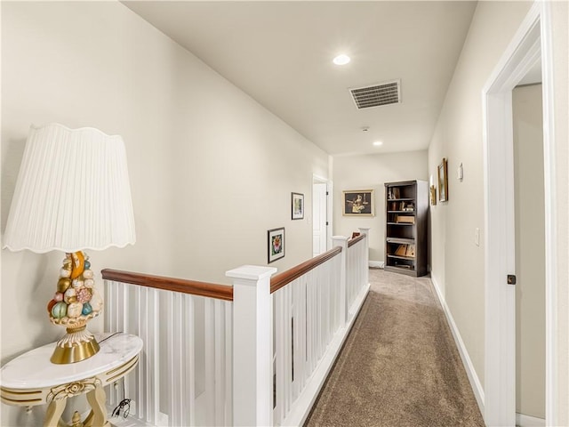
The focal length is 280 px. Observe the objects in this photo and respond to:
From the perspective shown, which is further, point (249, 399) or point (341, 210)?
point (341, 210)

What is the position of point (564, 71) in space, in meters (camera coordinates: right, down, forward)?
(0.76, -0.39, 0.77)

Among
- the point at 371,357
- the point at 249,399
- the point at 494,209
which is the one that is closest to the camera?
the point at 249,399

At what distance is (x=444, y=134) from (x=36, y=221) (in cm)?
383

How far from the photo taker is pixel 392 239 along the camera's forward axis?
5699mm

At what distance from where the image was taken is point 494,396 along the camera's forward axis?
1611mm

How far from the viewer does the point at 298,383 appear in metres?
1.83

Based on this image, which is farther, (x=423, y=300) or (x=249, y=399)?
(x=423, y=300)

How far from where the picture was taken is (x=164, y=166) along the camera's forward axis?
2.07 metres

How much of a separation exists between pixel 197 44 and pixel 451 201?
2780 mm

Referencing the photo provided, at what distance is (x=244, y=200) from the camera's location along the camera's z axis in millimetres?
3061

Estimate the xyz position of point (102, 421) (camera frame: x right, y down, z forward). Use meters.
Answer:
(-0.82, 0.94, 1.28)

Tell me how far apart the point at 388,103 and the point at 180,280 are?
3.10 meters

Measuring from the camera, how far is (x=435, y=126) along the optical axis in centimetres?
428

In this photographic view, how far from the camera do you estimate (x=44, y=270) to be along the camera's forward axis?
4.65ft

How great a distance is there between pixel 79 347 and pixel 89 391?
0.66 ft

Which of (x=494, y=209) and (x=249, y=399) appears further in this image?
(x=494, y=209)

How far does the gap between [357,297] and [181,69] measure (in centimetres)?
325

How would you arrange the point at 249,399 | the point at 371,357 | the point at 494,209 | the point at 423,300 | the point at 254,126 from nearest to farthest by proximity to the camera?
the point at 249,399 → the point at 494,209 → the point at 371,357 → the point at 254,126 → the point at 423,300

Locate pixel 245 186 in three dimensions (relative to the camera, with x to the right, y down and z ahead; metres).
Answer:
(-0.42, -0.30, 3.11)

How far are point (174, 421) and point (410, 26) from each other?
286 centimetres

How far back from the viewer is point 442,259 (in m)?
3.81

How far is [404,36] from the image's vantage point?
2.10m
